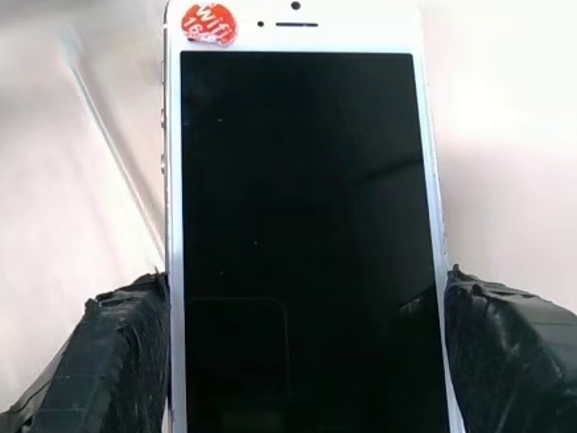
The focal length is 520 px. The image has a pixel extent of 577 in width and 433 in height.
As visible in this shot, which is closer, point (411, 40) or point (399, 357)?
point (399, 357)

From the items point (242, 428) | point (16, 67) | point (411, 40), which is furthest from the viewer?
point (16, 67)

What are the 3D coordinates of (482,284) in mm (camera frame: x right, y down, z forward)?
(33, 12, 90)

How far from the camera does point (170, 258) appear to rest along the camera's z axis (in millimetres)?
98

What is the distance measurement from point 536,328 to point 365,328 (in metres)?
0.033

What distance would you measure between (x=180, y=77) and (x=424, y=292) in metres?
0.066

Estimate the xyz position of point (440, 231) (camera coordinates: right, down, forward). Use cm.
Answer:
(3.0, 0.3, 10.5)

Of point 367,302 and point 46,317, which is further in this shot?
point 46,317

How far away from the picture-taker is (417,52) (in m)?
0.121

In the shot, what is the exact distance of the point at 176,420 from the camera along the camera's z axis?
90 mm

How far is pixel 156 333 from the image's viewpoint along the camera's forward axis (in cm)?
8.5

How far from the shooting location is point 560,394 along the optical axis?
6.2cm

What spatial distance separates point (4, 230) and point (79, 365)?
113 mm

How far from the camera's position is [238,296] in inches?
3.80

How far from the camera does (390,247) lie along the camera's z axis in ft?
0.336

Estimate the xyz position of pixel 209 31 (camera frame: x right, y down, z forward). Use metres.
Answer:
(-0.017, -0.040, 0.114)

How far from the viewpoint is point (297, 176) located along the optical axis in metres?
0.105

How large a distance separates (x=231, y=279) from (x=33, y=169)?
10.2 centimetres

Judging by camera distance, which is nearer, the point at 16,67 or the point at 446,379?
the point at 446,379

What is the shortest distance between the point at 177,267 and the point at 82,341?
0.031 m

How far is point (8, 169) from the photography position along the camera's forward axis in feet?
0.537

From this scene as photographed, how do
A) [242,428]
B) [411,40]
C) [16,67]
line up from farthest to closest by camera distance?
[16,67] > [411,40] > [242,428]

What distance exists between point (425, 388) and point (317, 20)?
0.264 feet
